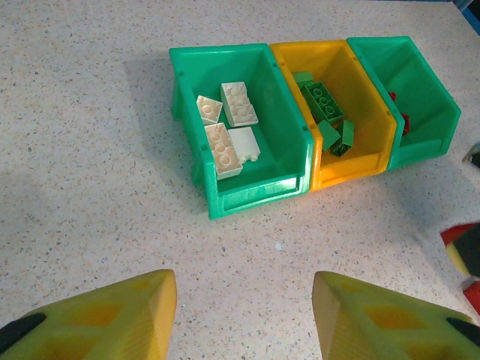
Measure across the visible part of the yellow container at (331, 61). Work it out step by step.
True span ≈ 18.4 cm
Edge pixels: (321, 41), (359, 177)
Span in the image = sqrt((359 - 321)^2 + (177 - 41)^2) = 141 px
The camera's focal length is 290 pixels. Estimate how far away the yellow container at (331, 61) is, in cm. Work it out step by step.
Depth = focal length * true span / span in the image = 290 * 18.4 / 141 = 37.8 cm
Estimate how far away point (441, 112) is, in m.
0.402
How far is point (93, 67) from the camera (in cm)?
36.9
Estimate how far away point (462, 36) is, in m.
0.634
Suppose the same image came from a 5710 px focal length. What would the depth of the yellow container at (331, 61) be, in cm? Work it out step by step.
Depth = focal length * true span / span in the image = 5710 * 18.4 / 141 = 745.1 cm
